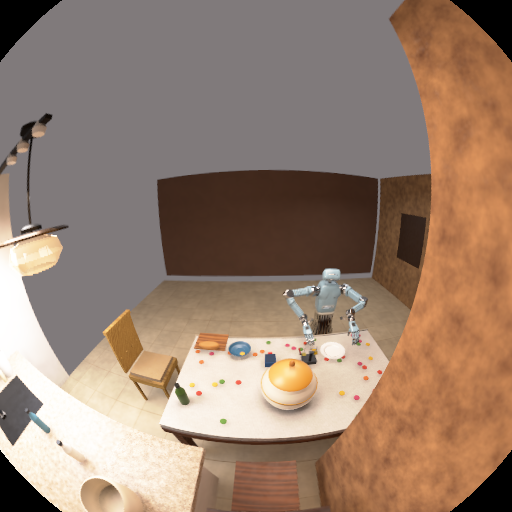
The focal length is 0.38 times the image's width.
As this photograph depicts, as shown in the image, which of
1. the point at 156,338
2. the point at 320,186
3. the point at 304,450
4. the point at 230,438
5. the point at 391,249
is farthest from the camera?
the point at 320,186

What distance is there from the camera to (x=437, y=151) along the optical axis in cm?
31.1

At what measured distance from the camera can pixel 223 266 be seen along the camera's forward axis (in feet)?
18.366

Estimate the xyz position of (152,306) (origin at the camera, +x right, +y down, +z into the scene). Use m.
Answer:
(-2.368, 1.155, 3.894)

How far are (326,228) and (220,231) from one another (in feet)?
9.807

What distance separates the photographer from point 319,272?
5574 millimetres

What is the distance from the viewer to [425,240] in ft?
9.433

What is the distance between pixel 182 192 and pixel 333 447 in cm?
587.2

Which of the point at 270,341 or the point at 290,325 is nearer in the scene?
the point at 270,341

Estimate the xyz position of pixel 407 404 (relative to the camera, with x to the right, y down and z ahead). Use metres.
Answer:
(0.518, 0.508, 0.373)

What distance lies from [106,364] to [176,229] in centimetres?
410.2

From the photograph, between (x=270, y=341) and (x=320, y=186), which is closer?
(x=270, y=341)

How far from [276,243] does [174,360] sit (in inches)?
161.93

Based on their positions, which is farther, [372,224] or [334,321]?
[372,224]

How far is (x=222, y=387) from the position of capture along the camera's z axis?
4.314 ft

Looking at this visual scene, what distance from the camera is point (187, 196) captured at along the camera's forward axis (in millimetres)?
5044

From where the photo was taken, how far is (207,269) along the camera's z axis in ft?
18.503

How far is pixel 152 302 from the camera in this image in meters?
4.067

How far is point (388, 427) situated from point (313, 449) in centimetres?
143.1

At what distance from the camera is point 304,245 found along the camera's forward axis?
5356mm

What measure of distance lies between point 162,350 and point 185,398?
1859mm

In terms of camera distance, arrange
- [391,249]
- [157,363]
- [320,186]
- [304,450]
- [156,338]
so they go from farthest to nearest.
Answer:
[320,186], [391,249], [156,338], [157,363], [304,450]

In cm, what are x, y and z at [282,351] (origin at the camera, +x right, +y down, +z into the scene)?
(26.1, 94.1, 173.8)
